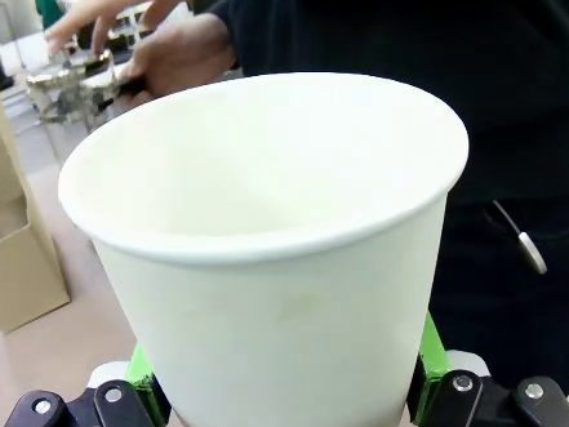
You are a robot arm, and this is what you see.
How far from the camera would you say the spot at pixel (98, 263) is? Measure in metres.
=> 0.484 m
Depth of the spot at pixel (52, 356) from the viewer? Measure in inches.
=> 14.3 in
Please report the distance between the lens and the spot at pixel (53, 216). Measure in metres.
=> 0.602 m
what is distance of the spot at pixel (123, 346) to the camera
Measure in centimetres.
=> 36.8 cm
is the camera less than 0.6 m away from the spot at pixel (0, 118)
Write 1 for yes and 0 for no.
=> 1
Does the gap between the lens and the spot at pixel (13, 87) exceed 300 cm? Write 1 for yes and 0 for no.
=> 0
